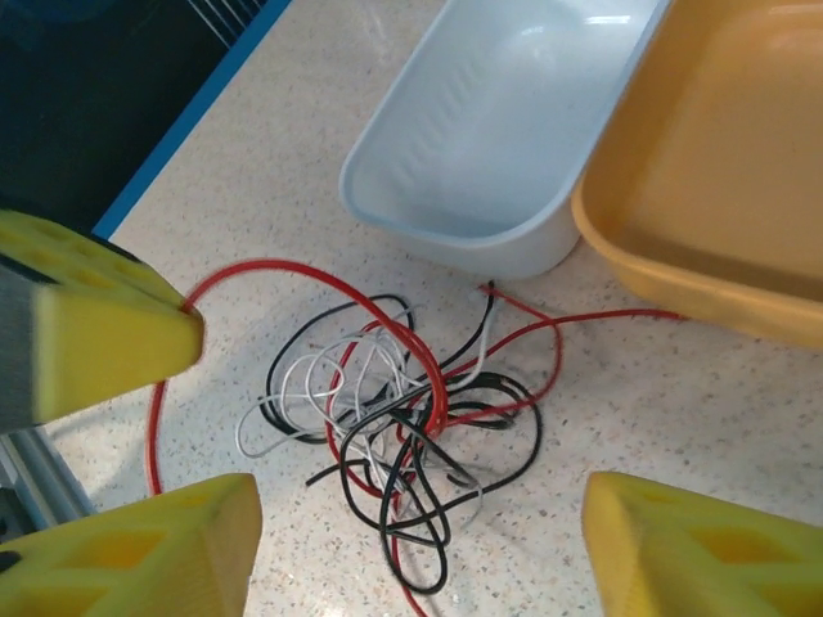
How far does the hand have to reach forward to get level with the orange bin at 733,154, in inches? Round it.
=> About 9 inches.
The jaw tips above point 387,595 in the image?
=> Yes.
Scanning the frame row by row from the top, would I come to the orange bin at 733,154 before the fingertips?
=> Yes.
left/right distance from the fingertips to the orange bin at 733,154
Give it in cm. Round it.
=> Close to 18 centimetres to the right.
